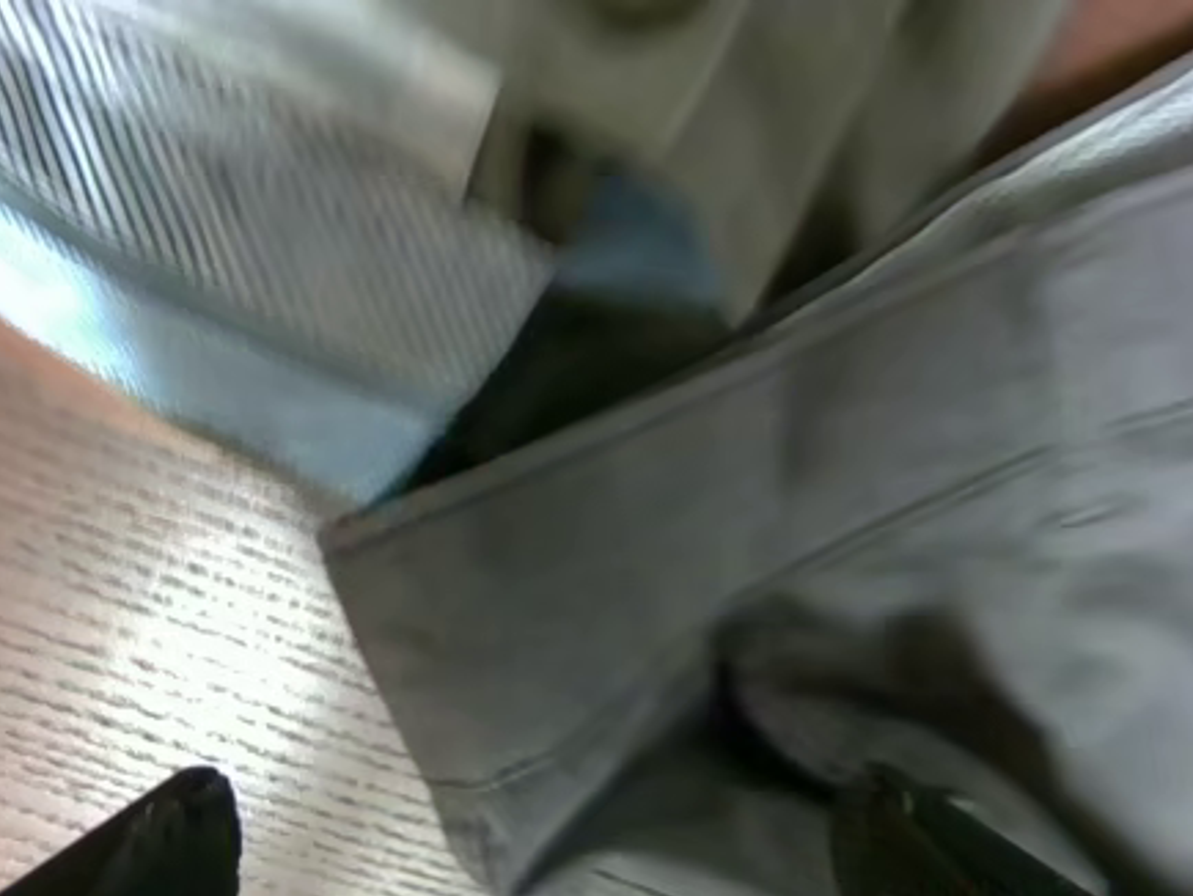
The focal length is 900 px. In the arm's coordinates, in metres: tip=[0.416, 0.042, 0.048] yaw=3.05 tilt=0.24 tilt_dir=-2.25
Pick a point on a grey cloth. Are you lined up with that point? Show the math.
Grey cloth: at (1056, 441)
Where the gripper would land: (494, 631)
Error right in the image ≈ 0.095 m
Error up in the image ≈ 0.029 m
Image right, in the arm's axes = (cos(yaw), sin(yaw)) = (cos(3.05), sin(3.05)) = (-0.996, 0.091)
Image up, in the arm's axes = (-sin(yaw), cos(yaw)) = (-0.091, -0.996)
Move = error right · image right + error up · image up = 0.095 · (-0.996, 0.091) + 0.029 · (-0.091, -0.996) = (-0.097, -0.020) m
Target = tip + move = (0.416, 0.042) + (-0.097, -0.020) = (0.319, 0.022) m
Length of the move = √((-0.097)² + (-0.020)²) = 0.099 m
Lined up (within 0.02 m)? 0.099 ≥ 0.02, so no
